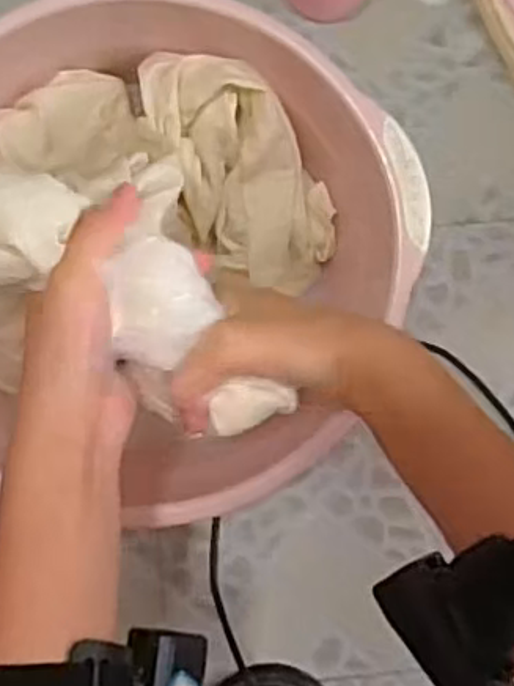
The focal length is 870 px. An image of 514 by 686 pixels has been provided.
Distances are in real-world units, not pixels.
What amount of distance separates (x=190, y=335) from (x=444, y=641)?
6.53 inches

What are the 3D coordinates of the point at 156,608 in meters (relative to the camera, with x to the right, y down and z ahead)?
(-0.069, 0.176, 0.615)

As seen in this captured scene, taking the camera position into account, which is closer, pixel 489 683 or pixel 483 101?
pixel 489 683

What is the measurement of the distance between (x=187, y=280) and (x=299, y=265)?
18.9 centimetres

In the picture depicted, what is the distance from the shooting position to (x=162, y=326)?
1.321 ft

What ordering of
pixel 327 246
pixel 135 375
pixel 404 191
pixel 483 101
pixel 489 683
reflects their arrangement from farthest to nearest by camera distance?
1. pixel 483 101
2. pixel 327 246
3. pixel 404 191
4. pixel 135 375
5. pixel 489 683

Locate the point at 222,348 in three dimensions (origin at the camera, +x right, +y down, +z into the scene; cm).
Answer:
(-1.6, 0.2, 39.9)

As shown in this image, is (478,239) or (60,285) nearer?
(60,285)

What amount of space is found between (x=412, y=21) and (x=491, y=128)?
0.100m

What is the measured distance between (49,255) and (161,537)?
0.992 feet

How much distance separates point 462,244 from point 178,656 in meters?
0.370

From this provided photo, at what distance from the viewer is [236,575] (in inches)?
24.52

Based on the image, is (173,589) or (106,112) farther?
(173,589)

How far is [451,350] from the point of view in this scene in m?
0.641

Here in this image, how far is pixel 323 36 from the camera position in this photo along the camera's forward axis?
0.624 metres

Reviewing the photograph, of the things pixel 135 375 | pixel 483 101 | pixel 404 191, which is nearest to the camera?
pixel 135 375

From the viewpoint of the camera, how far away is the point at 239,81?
529mm

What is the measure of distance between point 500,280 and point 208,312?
31.0 centimetres

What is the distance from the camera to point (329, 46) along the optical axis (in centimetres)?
62.6

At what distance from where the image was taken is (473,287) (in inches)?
25.29

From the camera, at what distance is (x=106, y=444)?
395mm

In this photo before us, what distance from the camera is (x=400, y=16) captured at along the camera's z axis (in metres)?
0.635

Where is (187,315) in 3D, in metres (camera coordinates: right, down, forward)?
(-0.032, -0.013, 0.406)
